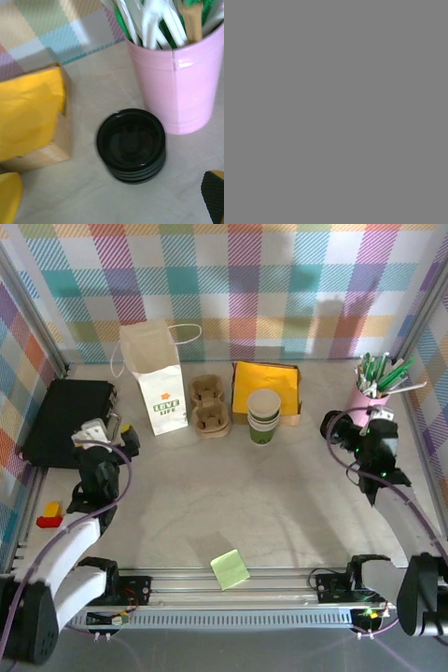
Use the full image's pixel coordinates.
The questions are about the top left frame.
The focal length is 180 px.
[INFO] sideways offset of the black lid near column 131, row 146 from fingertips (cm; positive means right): 3
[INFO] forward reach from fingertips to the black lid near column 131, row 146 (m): 0.13
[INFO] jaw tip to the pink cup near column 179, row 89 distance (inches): 6
